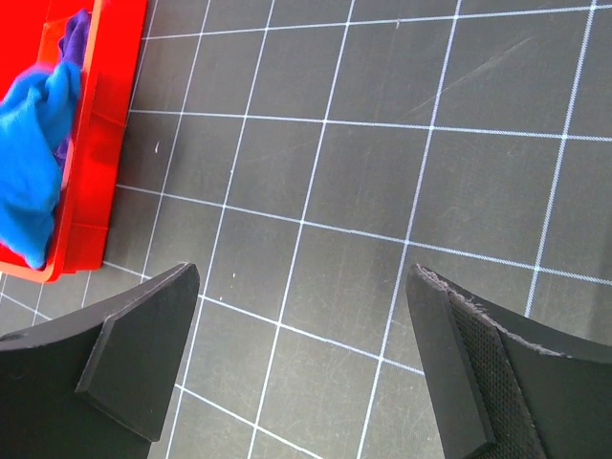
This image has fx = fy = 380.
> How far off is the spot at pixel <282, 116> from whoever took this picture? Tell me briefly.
Estimated at 41.6 cm.
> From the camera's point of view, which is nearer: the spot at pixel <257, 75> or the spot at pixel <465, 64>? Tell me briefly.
The spot at pixel <465, 64>, it seems.
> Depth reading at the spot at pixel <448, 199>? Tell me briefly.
About 32.9 cm.
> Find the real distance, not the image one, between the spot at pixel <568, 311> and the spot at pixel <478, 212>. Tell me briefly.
They're about 9.9 cm apart.
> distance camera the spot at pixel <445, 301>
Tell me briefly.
Approximately 11.3 cm.
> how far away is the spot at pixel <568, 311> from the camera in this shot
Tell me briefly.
I'd estimate 28.1 cm.
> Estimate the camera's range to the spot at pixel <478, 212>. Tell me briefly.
31.7 cm from the camera.
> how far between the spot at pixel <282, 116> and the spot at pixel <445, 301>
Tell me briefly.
Just about 34.4 cm.
